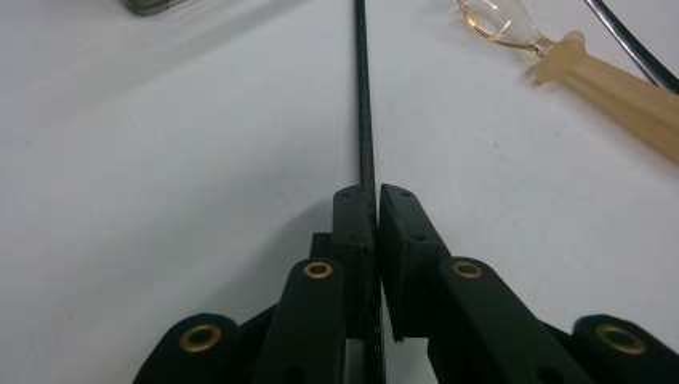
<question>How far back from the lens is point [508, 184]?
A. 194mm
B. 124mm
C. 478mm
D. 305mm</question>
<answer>B. 124mm</answer>
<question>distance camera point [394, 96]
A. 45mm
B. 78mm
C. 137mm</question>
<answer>C. 137mm</answer>
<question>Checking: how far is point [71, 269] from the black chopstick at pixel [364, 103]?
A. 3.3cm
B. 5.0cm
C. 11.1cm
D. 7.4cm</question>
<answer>C. 11.1cm</answer>
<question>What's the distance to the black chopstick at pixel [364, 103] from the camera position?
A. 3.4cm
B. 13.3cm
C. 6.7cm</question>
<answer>B. 13.3cm</answer>
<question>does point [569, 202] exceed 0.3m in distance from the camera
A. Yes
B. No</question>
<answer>B. No</answer>
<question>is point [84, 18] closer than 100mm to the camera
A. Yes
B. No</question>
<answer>B. No</answer>
